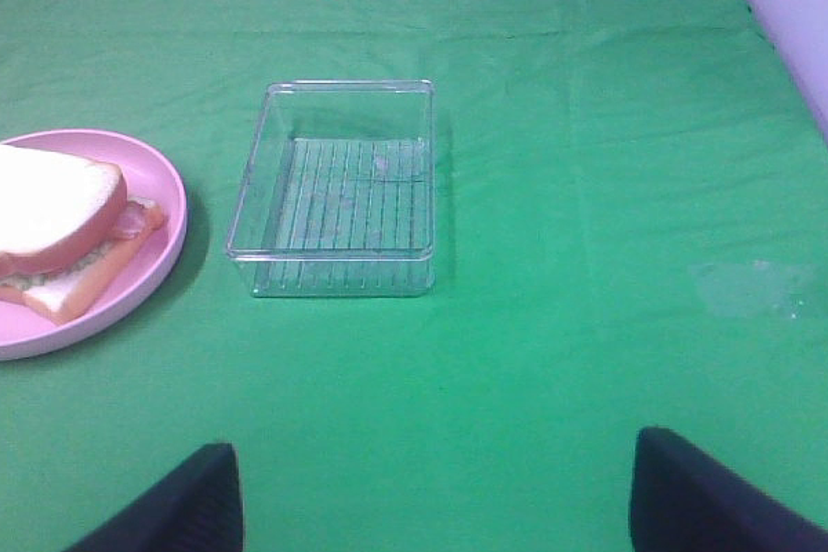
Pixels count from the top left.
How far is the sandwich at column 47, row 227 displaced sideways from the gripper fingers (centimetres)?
22.6 cm to the left
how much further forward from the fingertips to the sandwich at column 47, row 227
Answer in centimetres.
~32.0 cm
